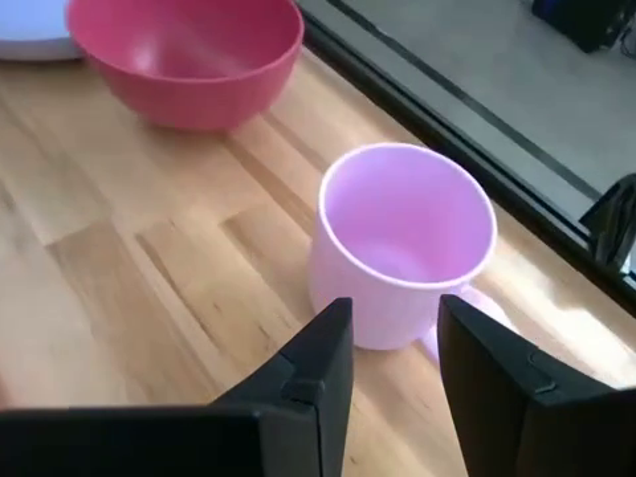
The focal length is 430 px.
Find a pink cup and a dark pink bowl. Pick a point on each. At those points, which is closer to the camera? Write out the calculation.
Pink cup: pixel (404, 240), depth ≈ 26.8 cm
Dark pink bowl: pixel (192, 58), depth ≈ 34.4 cm
Compare the depths: 26.8 < 34.4
Answer: pink cup
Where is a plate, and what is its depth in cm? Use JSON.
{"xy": [1, 39], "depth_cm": 30.2}
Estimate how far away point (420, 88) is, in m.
1.966
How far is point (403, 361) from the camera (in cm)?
25.3
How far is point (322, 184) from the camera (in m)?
0.197
